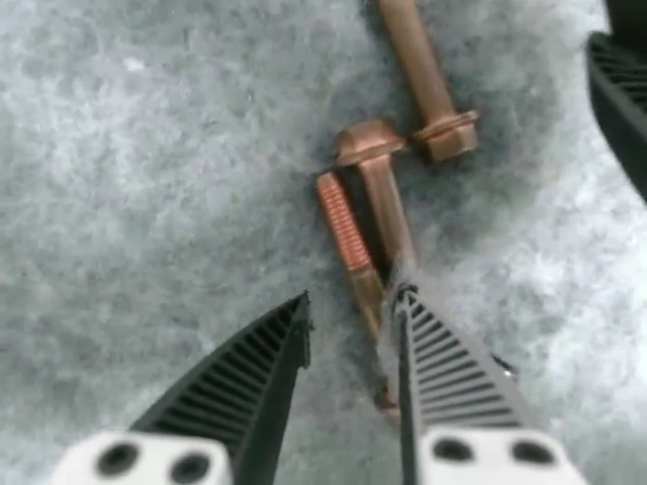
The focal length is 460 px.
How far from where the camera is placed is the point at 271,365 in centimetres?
10.3

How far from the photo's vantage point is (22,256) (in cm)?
12.4

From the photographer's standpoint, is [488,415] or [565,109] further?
[565,109]

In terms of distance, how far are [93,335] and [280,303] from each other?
0.171 ft

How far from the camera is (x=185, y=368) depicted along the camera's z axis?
0.13 meters

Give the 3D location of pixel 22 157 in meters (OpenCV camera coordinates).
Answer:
(-0.080, -0.023, 0.123)

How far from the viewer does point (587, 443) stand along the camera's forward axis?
0.14 m

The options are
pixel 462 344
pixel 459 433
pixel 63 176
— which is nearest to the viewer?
pixel 459 433

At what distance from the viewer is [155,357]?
0.423 ft

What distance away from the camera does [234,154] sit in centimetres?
12.8

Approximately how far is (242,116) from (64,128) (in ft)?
0.16

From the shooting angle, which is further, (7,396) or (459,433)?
(7,396)

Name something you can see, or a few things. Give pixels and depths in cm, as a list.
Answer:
- loose bolts (389, 202): 12.6 cm
- threaded bolt (342, 226): 12.7 cm

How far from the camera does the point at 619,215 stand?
0.14 meters

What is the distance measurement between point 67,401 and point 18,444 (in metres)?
0.02

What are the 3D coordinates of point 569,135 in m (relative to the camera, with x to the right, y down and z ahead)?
(0.074, -0.032, 0.137)

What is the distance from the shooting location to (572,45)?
5.35 inches

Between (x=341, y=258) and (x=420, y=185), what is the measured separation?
3.2 cm
